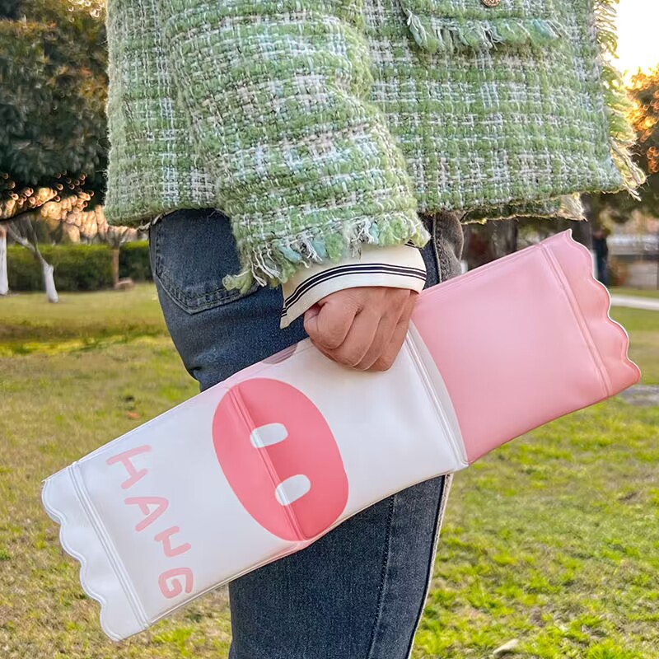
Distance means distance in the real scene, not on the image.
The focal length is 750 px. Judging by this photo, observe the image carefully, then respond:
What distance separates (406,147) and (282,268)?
0.61 ft

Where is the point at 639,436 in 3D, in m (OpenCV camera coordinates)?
(1.64, 0.57, 3.94)

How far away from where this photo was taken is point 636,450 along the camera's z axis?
12.2 feet

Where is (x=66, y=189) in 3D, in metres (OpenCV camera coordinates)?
(-1.71, -0.91, 4.85)

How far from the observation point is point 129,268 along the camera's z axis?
891 cm

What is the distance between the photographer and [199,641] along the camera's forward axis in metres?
1.89

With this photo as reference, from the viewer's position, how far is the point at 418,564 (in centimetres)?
70

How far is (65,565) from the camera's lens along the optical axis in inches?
93.2

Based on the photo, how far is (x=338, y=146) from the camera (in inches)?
21.8

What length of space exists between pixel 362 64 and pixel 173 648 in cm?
168

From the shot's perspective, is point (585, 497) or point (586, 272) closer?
point (586, 272)

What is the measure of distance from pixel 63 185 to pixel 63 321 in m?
2.94

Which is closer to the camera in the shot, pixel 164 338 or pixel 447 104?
pixel 447 104

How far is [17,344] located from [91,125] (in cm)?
265

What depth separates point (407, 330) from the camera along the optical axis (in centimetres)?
64

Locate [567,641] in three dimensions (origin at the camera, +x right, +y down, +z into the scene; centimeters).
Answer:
(61, 80, 192)

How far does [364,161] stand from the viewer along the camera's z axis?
556 mm

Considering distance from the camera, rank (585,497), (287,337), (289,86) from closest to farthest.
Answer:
1. (289,86)
2. (287,337)
3. (585,497)

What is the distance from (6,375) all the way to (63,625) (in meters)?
3.56

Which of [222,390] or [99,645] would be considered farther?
[99,645]

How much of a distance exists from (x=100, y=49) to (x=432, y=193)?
14.4 feet

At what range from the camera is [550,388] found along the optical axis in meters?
0.69

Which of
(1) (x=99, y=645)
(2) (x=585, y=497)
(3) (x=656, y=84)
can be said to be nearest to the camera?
(1) (x=99, y=645)
